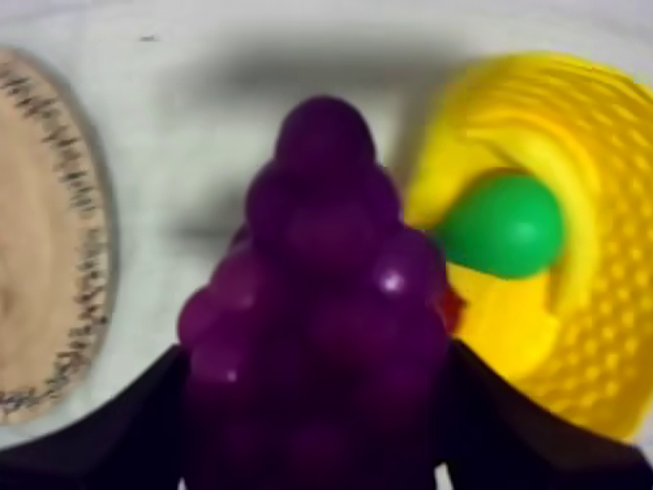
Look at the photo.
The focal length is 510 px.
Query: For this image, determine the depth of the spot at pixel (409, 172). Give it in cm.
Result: about 31.8 cm
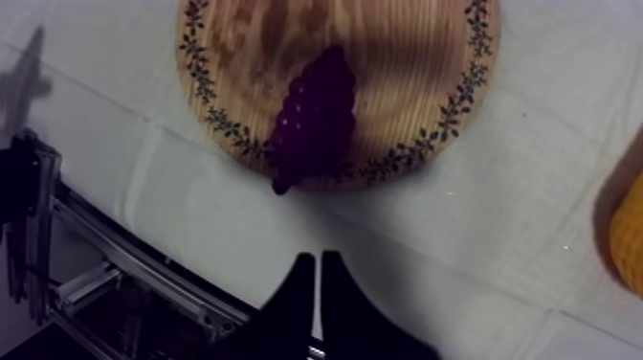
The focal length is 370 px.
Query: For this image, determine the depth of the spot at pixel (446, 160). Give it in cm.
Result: about 31.9 cm
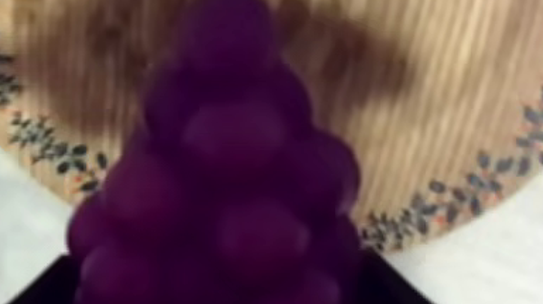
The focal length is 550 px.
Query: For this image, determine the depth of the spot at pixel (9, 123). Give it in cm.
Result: about 21.7 cm
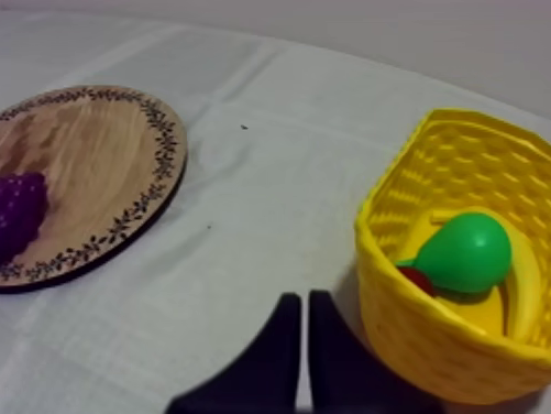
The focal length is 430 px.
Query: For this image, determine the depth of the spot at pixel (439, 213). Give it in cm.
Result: about 37.4 cm
